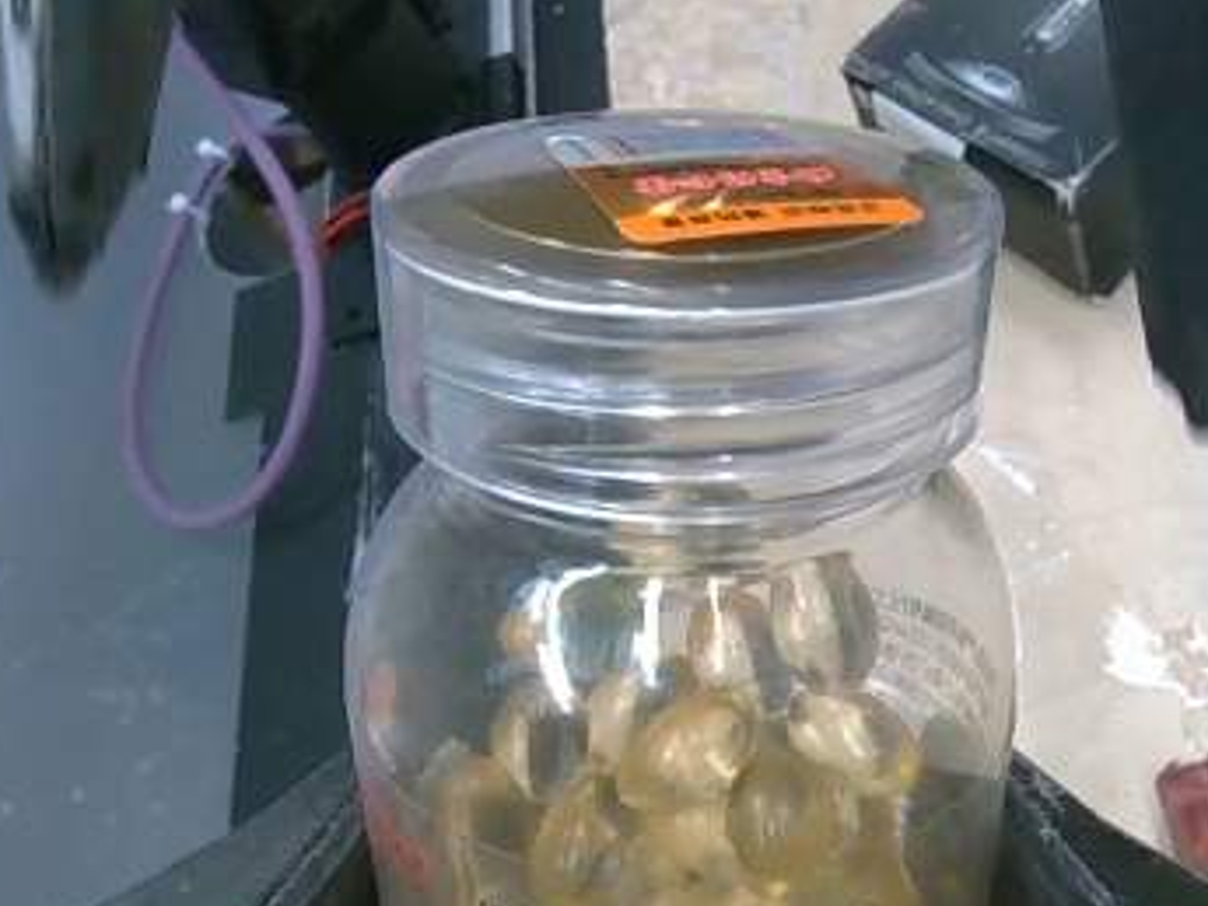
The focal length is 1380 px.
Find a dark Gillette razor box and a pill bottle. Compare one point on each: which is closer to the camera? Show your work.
Dark Gillette razor box: at (992, 68), depth ≈ 40.9 cm
Pill bottle: at (681, 599), depth ≈ 8.3 cm
Compare the depths: 8.3 < 40.9
Closer: pill bottle
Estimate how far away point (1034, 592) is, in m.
0.39
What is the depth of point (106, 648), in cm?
50.9
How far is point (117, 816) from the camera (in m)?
0.47
